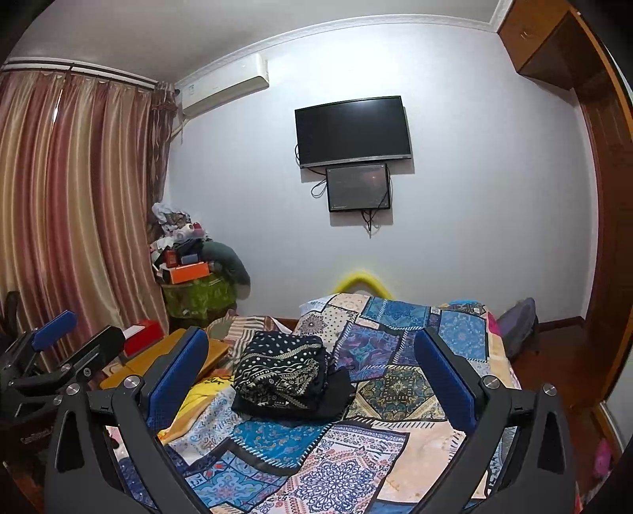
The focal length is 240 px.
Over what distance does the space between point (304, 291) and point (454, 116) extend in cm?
163.0

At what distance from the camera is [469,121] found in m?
1.141

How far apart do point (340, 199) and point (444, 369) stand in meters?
1.459

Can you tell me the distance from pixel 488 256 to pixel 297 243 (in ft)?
4.363

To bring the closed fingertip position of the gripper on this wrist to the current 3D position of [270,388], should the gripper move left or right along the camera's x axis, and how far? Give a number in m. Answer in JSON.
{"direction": "left", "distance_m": 0.083}

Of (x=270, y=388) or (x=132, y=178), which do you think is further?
(x=132, y=178)

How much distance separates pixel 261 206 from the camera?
1.707 metres

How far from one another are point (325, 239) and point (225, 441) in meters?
1.368

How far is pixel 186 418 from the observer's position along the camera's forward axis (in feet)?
1.441

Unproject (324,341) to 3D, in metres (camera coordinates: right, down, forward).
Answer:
(0.048, 0.246, 0.740)

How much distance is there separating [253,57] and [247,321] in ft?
6.107

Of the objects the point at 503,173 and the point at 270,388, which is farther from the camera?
the point at 503,173

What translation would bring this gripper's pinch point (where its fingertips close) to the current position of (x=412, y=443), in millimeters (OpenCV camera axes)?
(187, 291, 195)

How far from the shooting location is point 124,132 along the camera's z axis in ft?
4.359

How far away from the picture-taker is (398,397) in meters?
0.447

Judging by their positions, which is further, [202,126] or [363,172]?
[202,126]

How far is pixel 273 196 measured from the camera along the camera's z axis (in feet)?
5.456

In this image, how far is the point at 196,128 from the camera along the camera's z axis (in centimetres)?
173.0

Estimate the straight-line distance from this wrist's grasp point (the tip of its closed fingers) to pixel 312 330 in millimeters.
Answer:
678

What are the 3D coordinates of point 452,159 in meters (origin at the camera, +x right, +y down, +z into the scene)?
(0.903, -0.653, 1.252)

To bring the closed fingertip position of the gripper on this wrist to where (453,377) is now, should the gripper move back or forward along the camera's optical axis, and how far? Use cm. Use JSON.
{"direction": "back", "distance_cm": 5.3}

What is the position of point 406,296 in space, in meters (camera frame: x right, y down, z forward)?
(0.658, 0.226, 1.542)

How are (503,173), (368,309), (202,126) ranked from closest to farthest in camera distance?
(368,309) → (503,173) → (202,126)

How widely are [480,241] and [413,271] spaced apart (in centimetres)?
51.7

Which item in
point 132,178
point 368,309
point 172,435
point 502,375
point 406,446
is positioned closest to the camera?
point 406,446

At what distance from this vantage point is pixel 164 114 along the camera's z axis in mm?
1624

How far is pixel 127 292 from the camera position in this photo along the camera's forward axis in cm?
138.8
